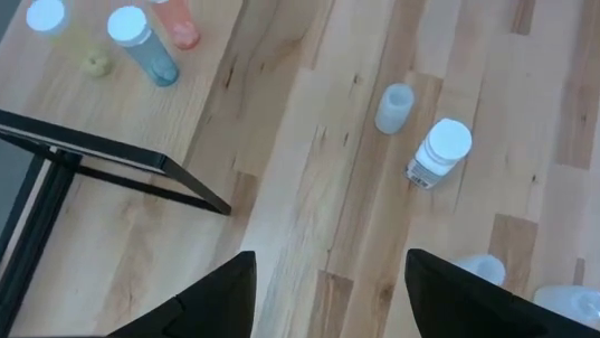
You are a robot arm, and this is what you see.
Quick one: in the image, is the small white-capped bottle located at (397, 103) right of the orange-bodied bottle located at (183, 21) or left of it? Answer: right
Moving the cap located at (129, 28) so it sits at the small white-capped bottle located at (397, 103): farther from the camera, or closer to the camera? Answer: farther
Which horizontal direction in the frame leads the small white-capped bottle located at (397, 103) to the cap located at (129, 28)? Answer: left
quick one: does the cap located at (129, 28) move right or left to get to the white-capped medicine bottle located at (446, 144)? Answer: right
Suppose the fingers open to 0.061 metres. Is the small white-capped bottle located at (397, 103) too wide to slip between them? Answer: no
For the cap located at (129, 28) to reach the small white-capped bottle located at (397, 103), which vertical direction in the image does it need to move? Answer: down
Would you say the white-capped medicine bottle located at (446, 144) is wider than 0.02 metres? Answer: yes
